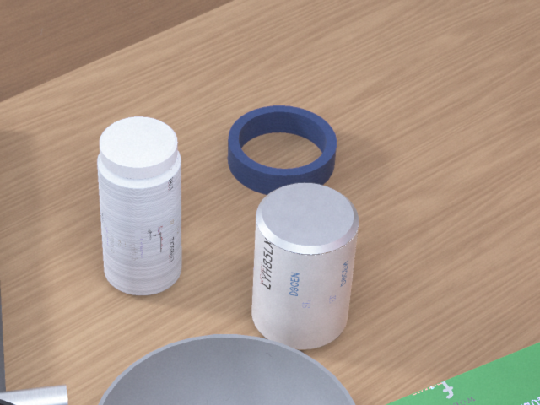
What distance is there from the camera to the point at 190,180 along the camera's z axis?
3.722 feet

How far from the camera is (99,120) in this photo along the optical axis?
1189 millimetres

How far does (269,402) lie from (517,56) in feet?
1.655

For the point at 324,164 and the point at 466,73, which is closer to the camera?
the point at 324,164

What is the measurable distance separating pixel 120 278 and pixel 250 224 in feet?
0.437

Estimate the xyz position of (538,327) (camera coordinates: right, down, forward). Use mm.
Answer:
(208, 97, 1026)

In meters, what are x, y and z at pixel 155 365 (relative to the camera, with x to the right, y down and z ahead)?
(-0.081, 0.115, 0.934)

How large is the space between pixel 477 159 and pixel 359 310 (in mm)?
217

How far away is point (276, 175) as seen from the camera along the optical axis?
3.637 ft

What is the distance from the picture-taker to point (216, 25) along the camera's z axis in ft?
4.275

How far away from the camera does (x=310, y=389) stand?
0.934 metres

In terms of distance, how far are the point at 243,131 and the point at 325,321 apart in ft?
0.796

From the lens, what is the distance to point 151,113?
3.934 feet

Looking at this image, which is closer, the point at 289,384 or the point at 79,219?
the point at 289,384

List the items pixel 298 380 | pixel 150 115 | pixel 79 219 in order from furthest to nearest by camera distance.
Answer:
1. pixel 150 115
2. pixel 79 219
3. pixel 298 380

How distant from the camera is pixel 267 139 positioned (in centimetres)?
117.9

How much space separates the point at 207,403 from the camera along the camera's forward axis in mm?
946
